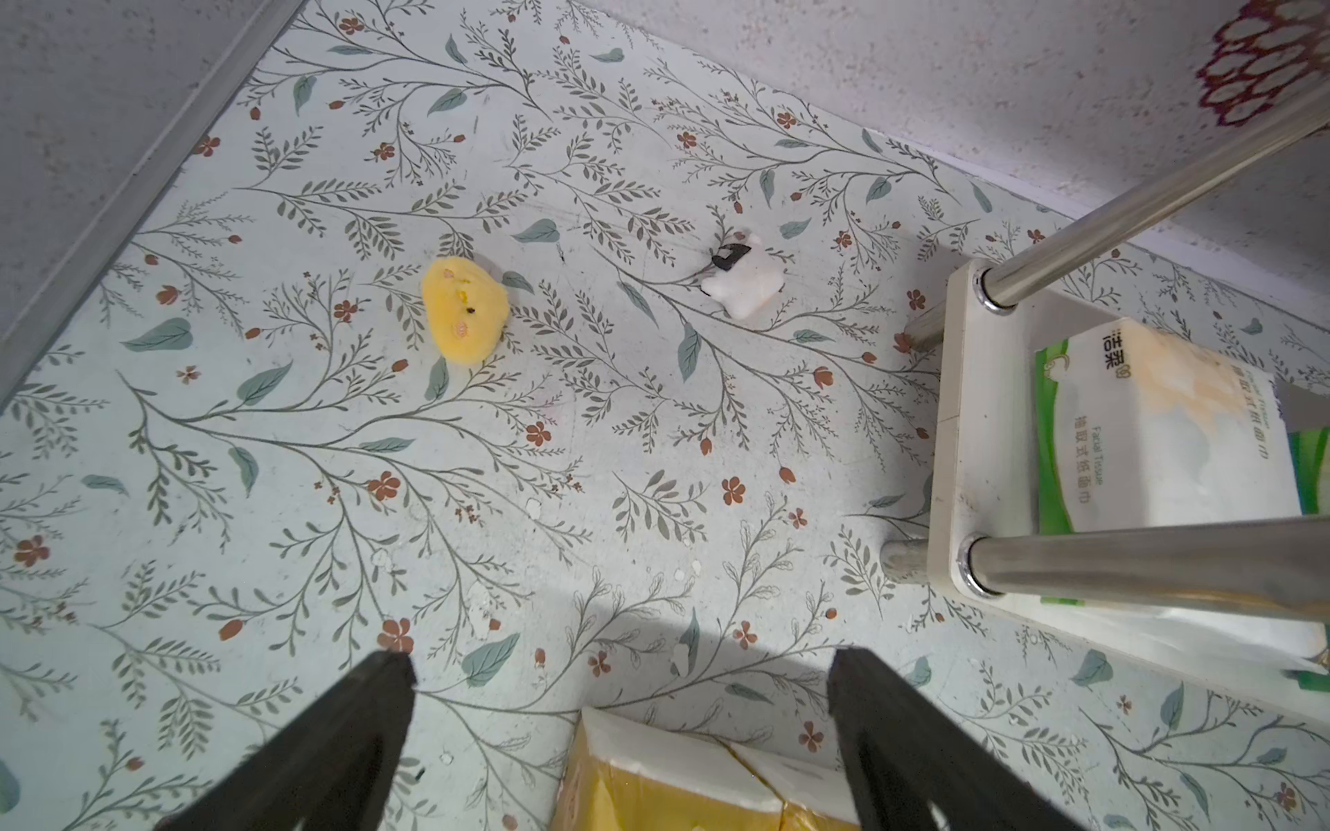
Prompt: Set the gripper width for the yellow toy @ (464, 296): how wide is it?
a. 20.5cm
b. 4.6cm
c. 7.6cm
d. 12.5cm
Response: b

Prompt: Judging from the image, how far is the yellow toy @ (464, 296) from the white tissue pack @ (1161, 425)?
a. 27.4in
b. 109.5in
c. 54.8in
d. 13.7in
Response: d

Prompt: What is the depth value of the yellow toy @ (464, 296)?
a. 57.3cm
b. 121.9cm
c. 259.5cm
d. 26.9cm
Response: d

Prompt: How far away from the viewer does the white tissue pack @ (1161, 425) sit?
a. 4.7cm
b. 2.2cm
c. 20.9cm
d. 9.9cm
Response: c

